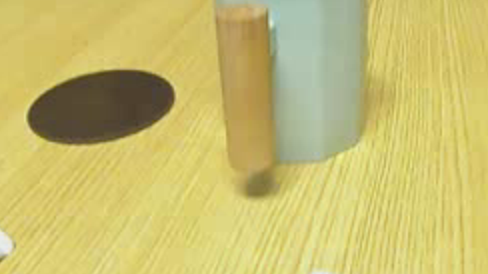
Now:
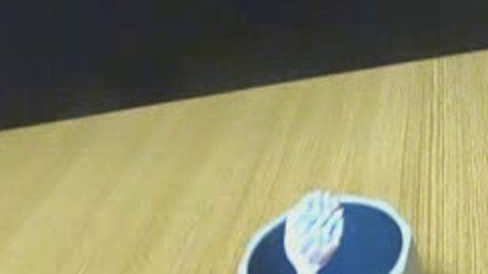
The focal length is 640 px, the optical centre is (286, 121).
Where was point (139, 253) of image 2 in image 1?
[74, 46]
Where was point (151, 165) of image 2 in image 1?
out of view
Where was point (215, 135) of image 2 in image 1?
out of view
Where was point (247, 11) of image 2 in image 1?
out of view
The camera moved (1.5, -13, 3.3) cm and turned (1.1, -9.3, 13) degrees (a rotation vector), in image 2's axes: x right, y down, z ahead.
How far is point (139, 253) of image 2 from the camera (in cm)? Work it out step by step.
Same point in image 1: (74, 46)
Lens distortion: too large to triangulate
Depth by eye ≈ 42.2 cm
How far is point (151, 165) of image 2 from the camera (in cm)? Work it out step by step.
Same point in image 1: out of view, so can't triangulate
Depth by eye ≈ 53.3 cm
